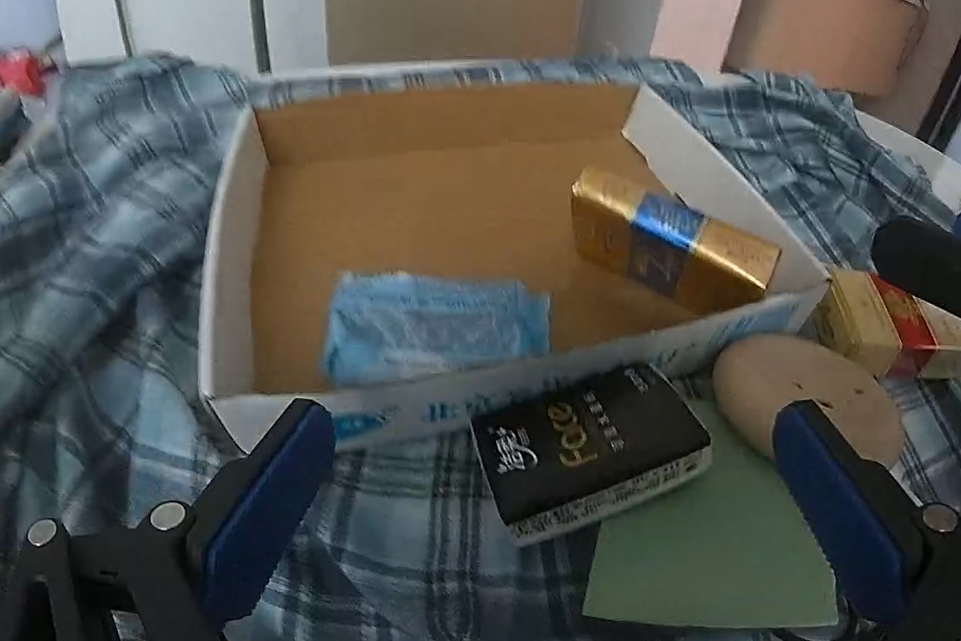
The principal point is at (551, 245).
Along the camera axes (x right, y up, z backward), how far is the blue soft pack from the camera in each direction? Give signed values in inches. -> (-2.1, -1.0, -6.8)
